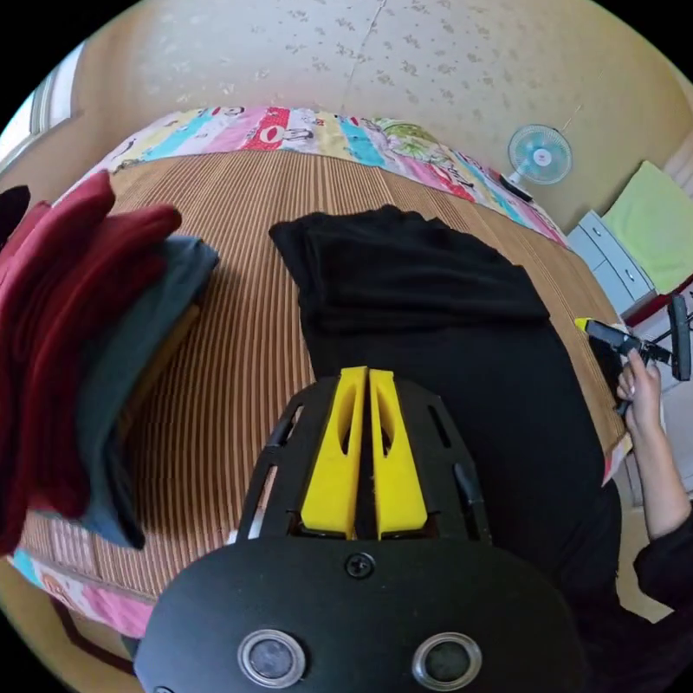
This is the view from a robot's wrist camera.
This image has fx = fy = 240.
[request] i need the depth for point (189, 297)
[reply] Approx. 225 mm
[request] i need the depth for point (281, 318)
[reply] Approx. 274 mm
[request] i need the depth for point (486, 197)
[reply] Approx. 796 mm
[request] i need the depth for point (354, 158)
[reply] Approx. 618 mm
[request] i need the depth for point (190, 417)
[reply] Approx. 195 mm
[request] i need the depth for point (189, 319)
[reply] Approx. 233 mm
